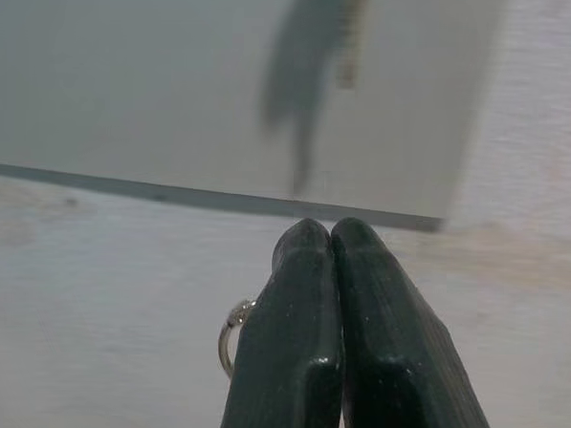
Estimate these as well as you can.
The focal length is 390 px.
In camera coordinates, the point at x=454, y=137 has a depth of 17 cm.
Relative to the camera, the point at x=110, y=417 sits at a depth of 30 cm.
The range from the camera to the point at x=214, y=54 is 18 cm.
